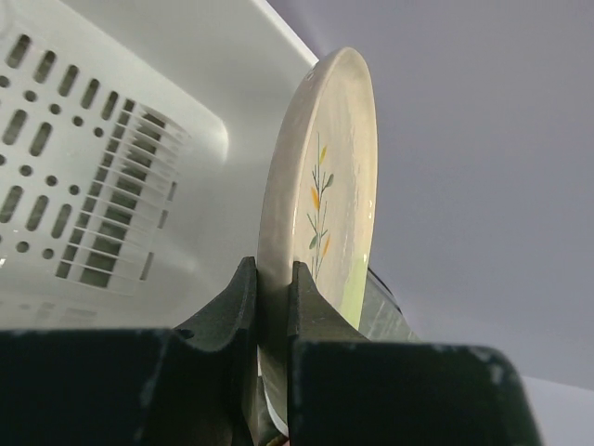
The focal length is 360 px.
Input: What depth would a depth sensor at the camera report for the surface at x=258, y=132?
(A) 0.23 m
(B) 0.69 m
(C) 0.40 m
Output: (C)
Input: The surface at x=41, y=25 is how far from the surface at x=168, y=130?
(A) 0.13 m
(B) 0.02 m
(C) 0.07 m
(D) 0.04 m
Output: (A)
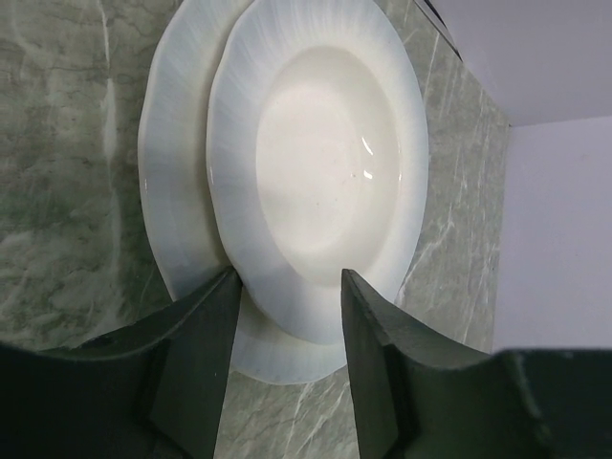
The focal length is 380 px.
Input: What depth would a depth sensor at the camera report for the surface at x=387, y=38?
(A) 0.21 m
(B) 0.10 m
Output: (A)
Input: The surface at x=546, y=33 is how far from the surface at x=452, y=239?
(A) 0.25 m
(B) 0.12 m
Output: (A)
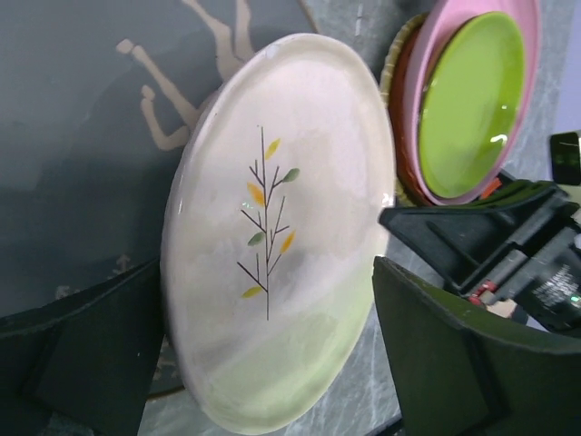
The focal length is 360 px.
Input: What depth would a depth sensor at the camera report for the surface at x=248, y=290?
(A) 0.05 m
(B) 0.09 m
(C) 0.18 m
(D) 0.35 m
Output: (C)
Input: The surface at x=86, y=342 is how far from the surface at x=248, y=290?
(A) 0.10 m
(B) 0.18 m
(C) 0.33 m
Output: (A)
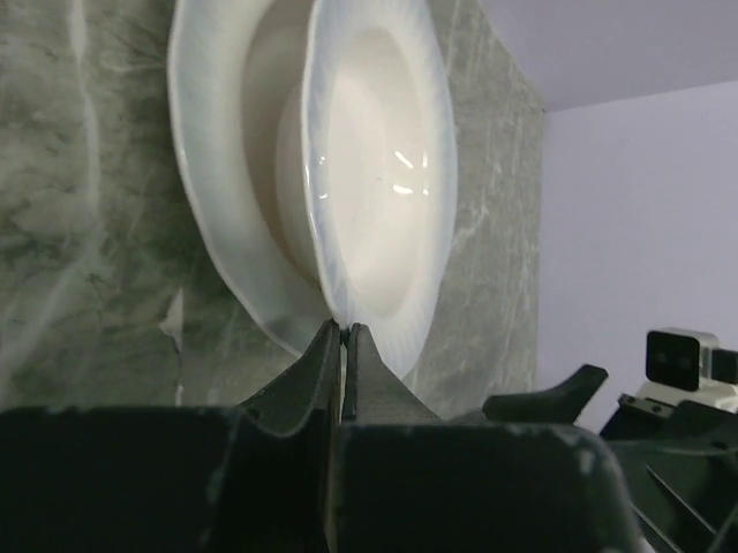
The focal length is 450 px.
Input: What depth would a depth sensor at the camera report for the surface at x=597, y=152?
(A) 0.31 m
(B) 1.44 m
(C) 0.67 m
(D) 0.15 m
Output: (C)
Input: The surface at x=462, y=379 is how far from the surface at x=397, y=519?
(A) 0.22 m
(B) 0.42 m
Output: (B)
